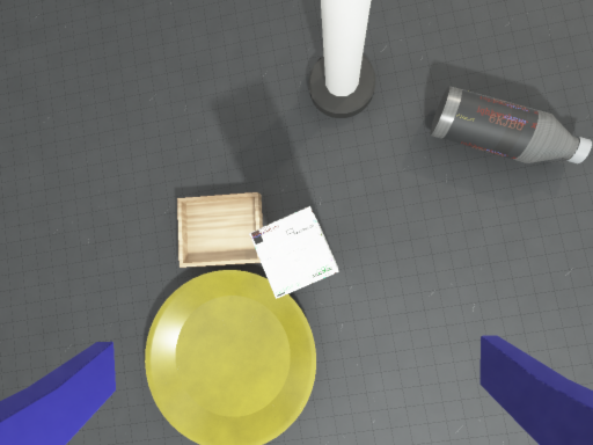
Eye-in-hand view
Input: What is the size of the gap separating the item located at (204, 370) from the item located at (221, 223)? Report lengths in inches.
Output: 0.3 inches.
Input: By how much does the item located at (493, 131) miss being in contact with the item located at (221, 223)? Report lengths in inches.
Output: 9.2 inches.
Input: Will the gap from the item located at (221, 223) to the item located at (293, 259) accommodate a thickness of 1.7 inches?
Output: No.
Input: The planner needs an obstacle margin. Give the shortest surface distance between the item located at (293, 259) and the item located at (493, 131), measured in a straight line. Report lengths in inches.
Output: 7.1 inches.
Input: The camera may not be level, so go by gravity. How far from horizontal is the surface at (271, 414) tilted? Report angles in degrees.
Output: 26°.
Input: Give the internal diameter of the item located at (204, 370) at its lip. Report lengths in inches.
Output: 8.6 inches.
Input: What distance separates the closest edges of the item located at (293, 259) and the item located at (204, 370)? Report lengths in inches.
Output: 0.6 inches.
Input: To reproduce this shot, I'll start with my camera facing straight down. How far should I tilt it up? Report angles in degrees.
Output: 8°.
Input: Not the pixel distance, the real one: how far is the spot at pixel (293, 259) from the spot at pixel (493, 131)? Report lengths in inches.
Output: 11.6 inches.
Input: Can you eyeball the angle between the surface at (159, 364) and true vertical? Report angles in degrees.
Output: 64°.
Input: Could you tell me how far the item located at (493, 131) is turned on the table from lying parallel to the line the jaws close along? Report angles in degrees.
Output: 20°.
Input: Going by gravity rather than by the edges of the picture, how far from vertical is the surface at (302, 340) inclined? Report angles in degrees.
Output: 64°.
